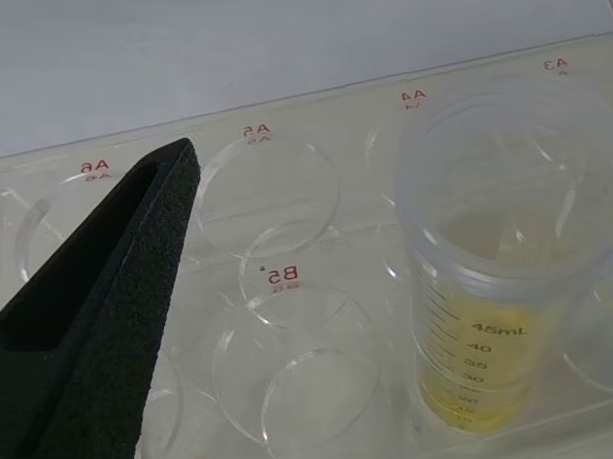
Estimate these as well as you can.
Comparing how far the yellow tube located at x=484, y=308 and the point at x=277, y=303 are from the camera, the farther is the point at x=277, y=303.
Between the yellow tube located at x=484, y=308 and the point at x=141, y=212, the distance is 5.2 cm.
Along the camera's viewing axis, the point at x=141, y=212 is 9.7 cm out.
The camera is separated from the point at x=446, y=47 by 23.7 cm.
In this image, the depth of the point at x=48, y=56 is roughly 25.9 cm.
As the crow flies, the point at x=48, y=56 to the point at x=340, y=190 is 13.3 cm.
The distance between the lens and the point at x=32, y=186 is 23.7 cm.
